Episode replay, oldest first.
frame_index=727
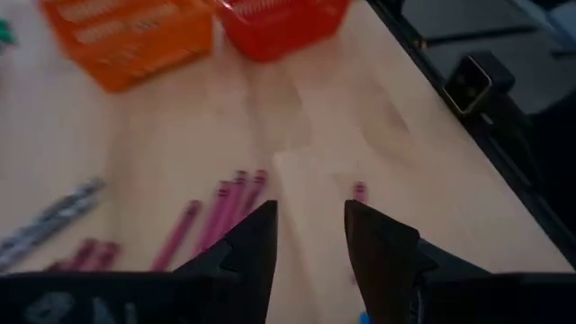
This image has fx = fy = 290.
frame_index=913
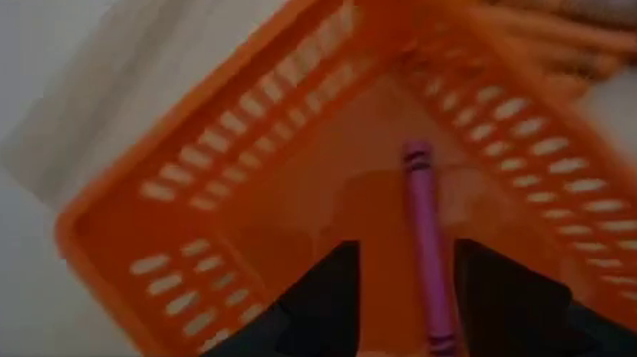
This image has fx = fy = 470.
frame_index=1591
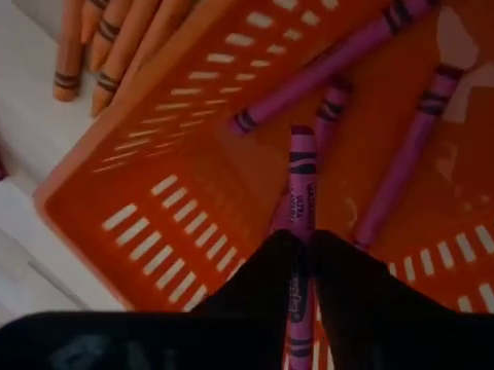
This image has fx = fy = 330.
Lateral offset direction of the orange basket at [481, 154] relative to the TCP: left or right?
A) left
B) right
B) right

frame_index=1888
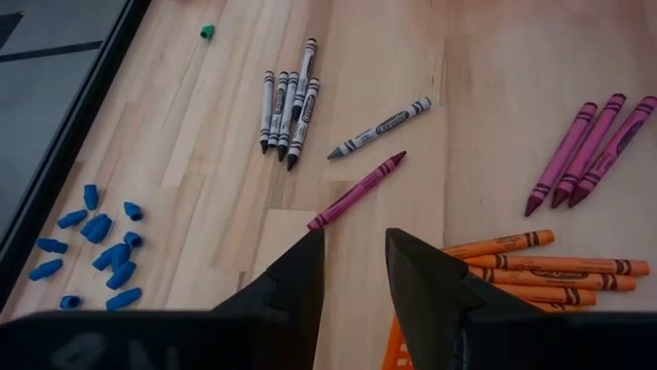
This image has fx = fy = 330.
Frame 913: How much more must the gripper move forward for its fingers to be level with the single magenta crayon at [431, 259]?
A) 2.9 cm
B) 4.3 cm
B) 4.3 cm

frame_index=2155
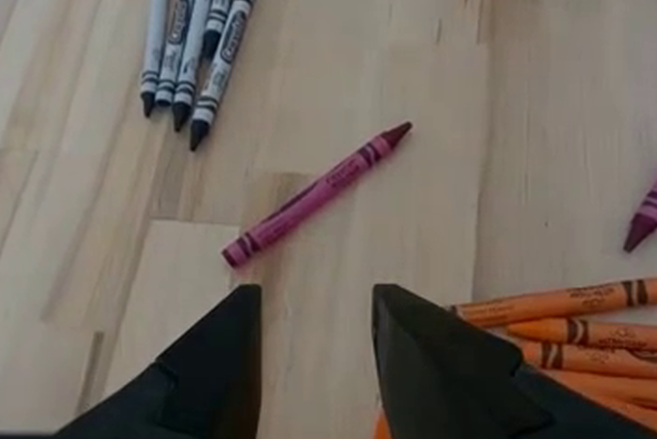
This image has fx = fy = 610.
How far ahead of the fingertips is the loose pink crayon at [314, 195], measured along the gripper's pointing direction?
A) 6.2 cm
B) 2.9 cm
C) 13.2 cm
C) 13.2 cm

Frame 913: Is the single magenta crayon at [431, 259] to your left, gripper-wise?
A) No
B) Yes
A) No

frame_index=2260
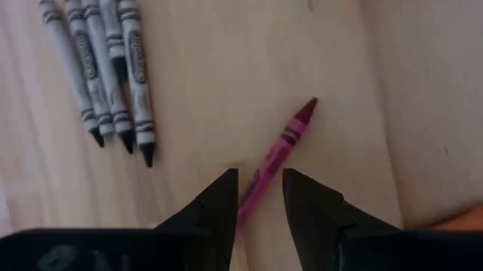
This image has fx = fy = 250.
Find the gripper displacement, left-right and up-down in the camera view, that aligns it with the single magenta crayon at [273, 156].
Right by 0.5 cm and up by 0.6 cm.

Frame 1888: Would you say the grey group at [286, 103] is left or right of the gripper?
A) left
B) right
A) left

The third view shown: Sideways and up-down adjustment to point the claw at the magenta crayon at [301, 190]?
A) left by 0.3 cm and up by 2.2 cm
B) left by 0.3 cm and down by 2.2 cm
A) left by 0.3 cm and up by 2.2 cm

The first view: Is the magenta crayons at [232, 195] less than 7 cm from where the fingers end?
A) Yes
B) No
B) No

